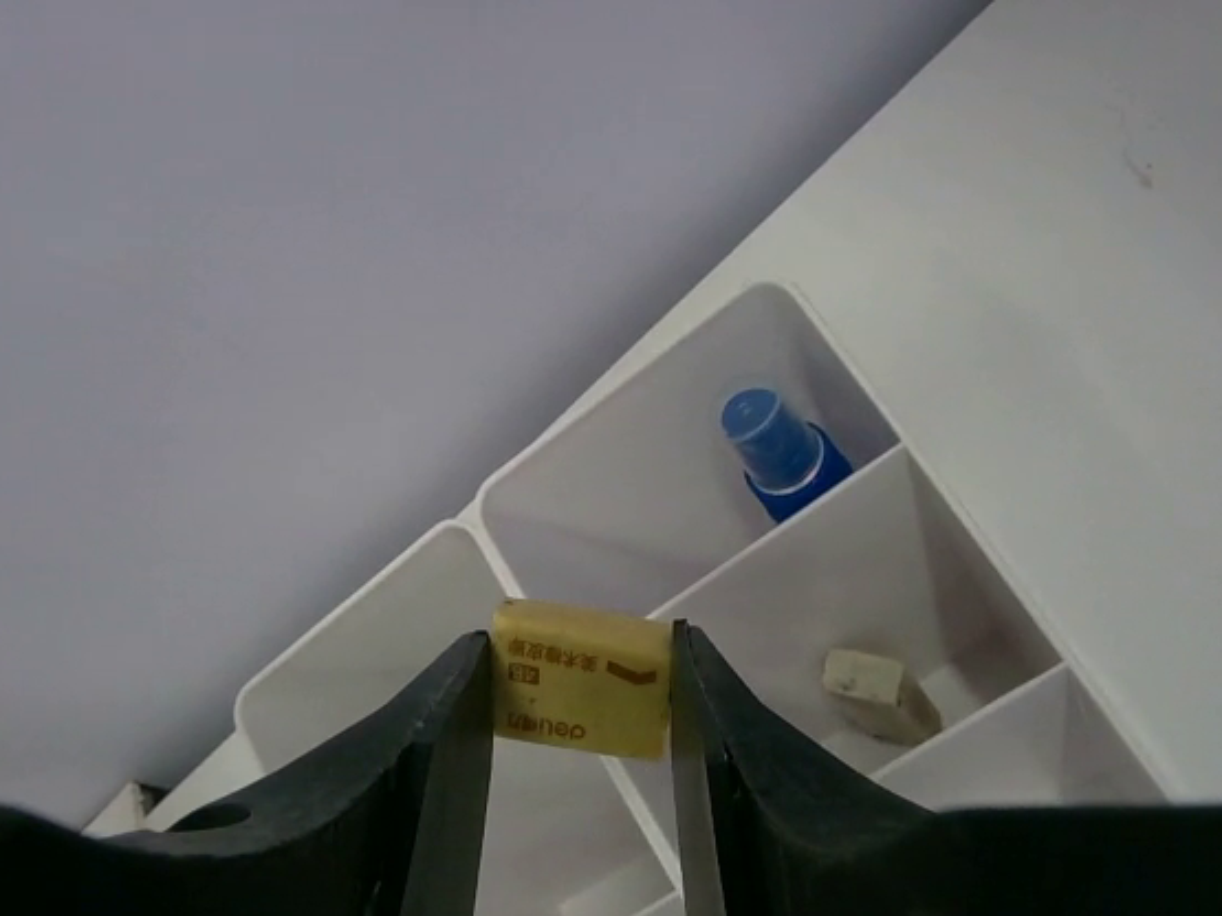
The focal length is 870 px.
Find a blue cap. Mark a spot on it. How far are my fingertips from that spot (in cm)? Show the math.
Where the fingertips would meet: pixel (583, 648), depth ≈ 14.9 cm
Blue cap: pixel (778, 450), depth ≈ 18.6 cm
Ahead = object depth − fingertip depth = 18.6 − 14.9 = 3.7 cm
Right of the fingertips ≈ 4.0 cm
Down from the fingertips ≈ -3.7 cm
Total distance = √(ahead² + right² + down²) = √(3.7² + 4.0² + (-3.7)²) = 6.6 cm
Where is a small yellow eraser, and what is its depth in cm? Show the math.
Location: (577, 672)
Edge pixels: (570, 747), (589, 609)
Apparent span = √((589 − 570)² + (747 − 609)²) = 139 px
Physical span ≈ 2.3 cm
Depth = focal length × physical span / apparent span = 870 × 2.3 / 139 = 14.4 cm
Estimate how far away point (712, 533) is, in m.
0.248
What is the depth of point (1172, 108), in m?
0.306
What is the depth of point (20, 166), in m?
0.302
